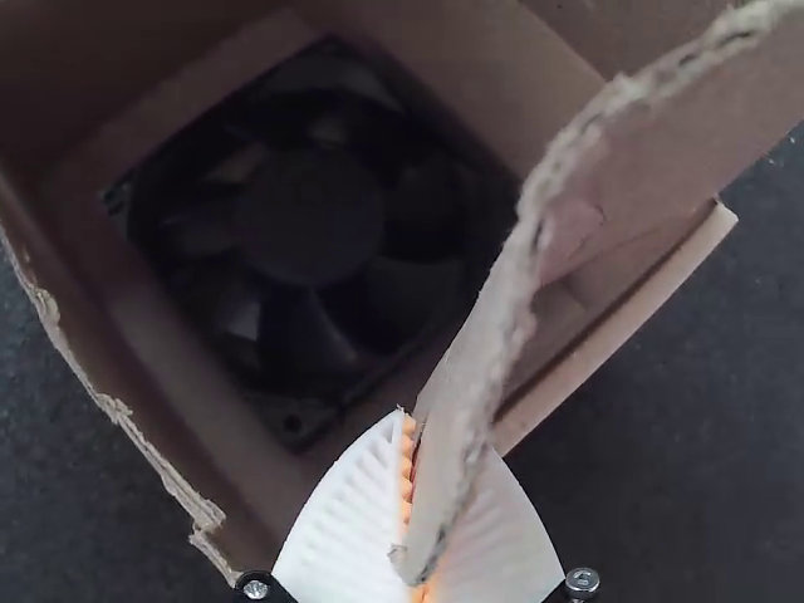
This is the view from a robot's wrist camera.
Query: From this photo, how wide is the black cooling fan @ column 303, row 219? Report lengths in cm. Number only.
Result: 9.4
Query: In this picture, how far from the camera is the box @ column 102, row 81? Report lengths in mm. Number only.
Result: 199
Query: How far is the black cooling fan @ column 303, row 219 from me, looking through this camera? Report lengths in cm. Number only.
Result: 20.1
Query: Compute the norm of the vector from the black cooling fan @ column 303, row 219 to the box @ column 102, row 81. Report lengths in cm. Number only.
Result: 8.9
